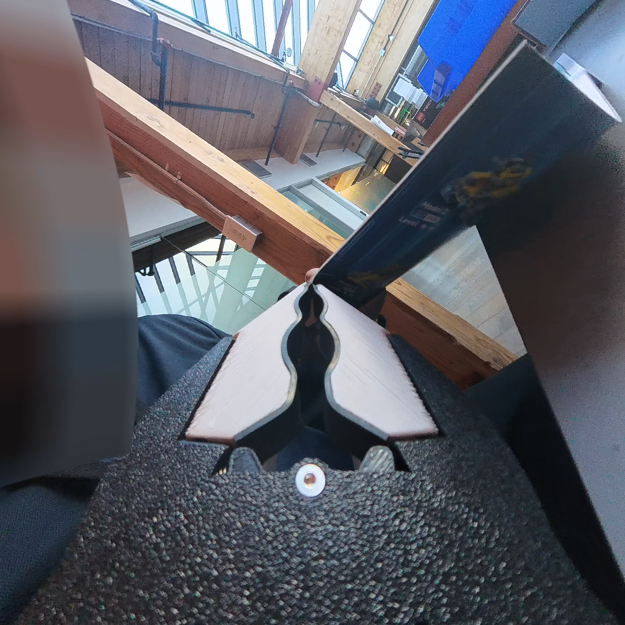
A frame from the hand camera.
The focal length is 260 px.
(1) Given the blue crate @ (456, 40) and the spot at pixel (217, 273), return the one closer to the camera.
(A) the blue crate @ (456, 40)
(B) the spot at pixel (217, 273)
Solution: (A) the blue crate @ (456, 40)
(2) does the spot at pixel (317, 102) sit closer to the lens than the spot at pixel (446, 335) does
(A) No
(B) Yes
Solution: (A) No
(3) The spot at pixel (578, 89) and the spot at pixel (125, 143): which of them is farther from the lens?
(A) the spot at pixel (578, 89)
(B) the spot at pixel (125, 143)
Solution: (B) the spot at pixel (125, 143)
